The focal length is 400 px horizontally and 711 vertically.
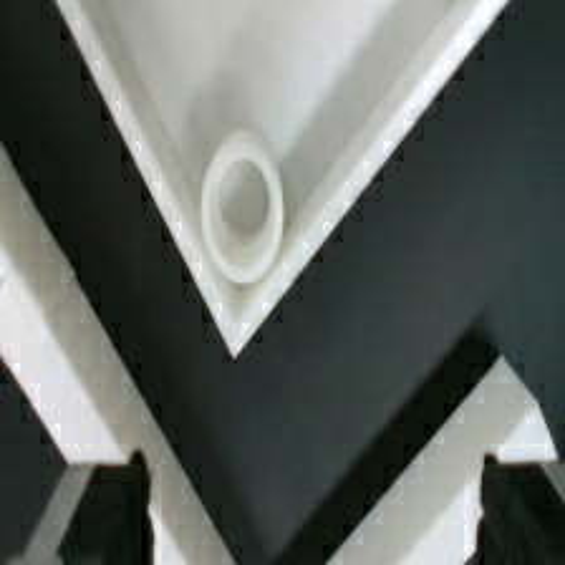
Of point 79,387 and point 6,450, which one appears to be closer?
point 79,387

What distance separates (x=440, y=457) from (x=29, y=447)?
0.208 m

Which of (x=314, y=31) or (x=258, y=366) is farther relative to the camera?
(x=258, y=366)

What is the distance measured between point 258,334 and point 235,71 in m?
0.071

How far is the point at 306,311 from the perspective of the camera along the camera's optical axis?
196mm

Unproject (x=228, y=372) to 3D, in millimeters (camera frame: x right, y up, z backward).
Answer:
(-29, -27, -200)

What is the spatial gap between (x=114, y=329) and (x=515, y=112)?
19.7 centimetres

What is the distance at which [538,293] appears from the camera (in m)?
0.199

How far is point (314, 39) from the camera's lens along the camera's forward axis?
6.86 inches

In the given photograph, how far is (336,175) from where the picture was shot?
16.9cm

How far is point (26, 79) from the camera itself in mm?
173

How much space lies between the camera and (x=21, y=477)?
0.207 m

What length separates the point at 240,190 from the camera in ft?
0.603

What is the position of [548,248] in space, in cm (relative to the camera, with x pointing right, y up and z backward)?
(12.8, 0.8, -19.6)

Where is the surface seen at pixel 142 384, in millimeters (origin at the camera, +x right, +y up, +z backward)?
(-72, -30, -199)

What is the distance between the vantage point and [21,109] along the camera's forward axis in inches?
6.90

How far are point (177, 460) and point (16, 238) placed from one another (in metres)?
0.093

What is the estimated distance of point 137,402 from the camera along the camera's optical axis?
0.189 meters

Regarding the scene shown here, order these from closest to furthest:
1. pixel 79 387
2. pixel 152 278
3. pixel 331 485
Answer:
pixel 79 387 < pixel 152 278 < pixel 331 485

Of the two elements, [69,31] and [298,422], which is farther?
[298,422]

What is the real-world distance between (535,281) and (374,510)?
0.341 ft

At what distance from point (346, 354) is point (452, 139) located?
76mm

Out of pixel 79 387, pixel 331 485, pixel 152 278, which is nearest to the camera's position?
pixel 79 387
